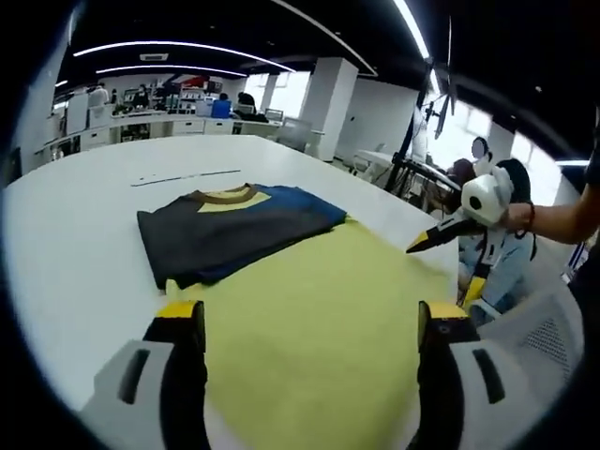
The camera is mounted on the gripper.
distant one of the spot at pixel x=172, y=195, the spot at pixel x=183, y=80 ... The spot at pixel x=183, y=80
the spot at pixel x=303, y=147 depth (from camera) ... 271.6 cm
the spot at pixel x=307, y=266 distance from viewpoint ... 24.7 cm
